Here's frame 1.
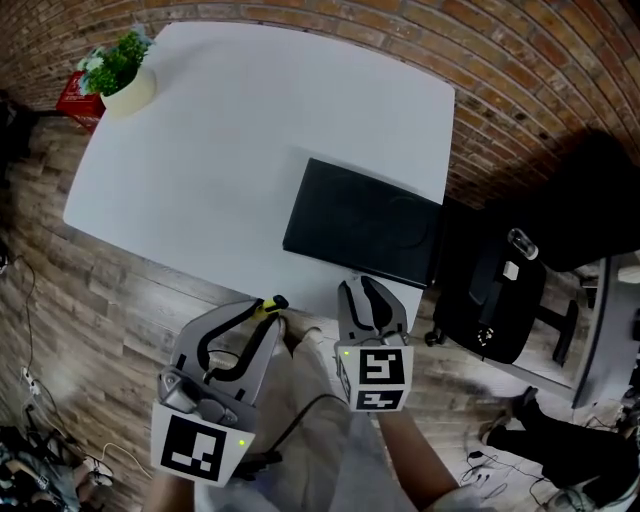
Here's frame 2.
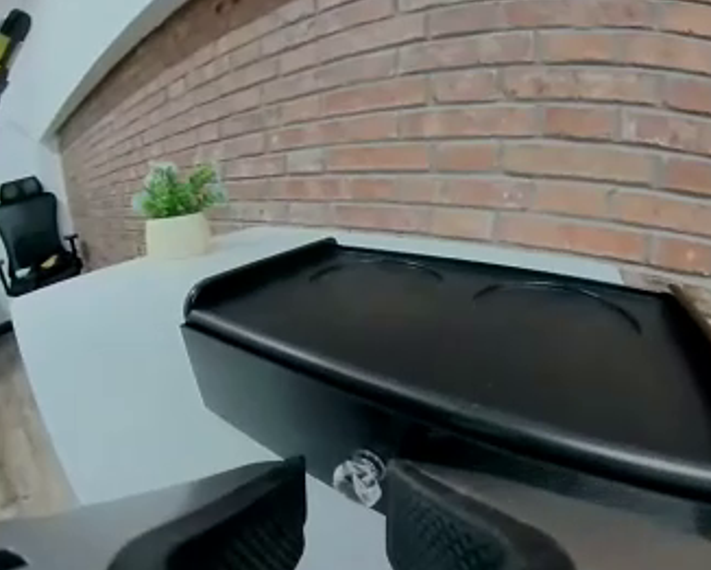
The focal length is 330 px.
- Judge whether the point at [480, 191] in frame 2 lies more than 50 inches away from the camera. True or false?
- False.
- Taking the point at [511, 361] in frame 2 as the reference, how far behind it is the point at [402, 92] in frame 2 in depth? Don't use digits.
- Nineteen inches.
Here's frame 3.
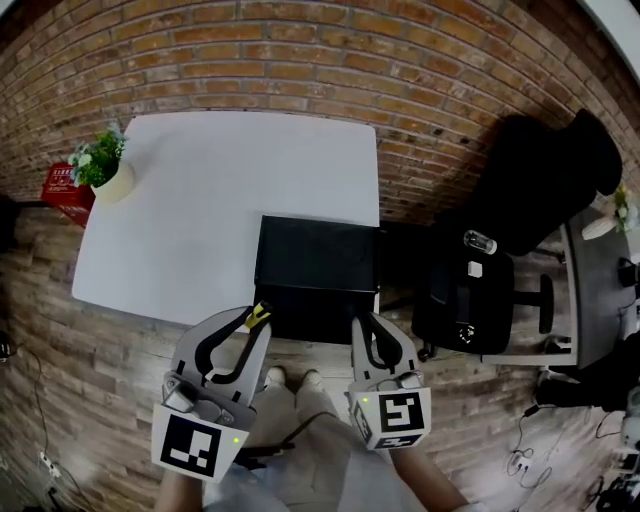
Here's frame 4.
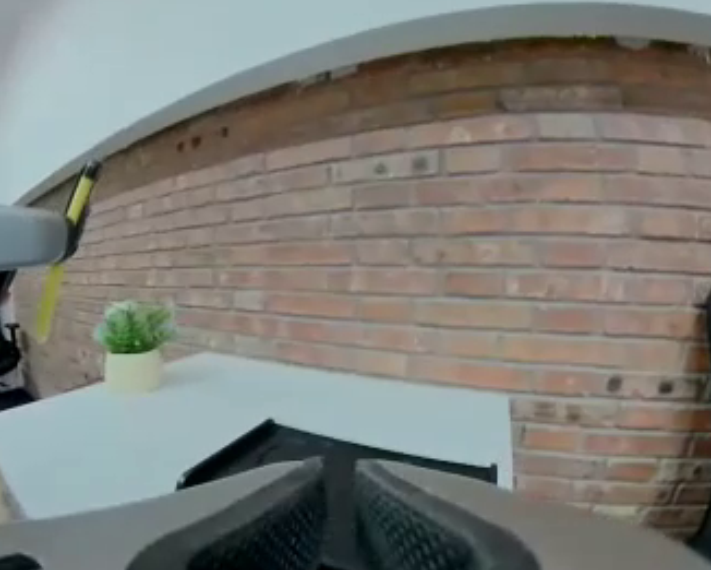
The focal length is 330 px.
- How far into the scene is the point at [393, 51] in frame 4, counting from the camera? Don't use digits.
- Twenty-five inches.
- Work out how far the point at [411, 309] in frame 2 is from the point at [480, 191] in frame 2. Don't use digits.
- Twenty inches.
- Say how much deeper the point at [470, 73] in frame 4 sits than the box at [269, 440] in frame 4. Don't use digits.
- Eleven inches.
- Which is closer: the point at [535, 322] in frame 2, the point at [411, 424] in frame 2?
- The point at [411, 424] in frame 2.
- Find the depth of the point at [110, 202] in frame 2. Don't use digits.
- Sixty-five inches.
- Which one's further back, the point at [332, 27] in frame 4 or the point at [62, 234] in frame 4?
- The point at [332, 27] in frame 4.
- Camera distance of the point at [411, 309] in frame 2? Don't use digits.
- Six inches.
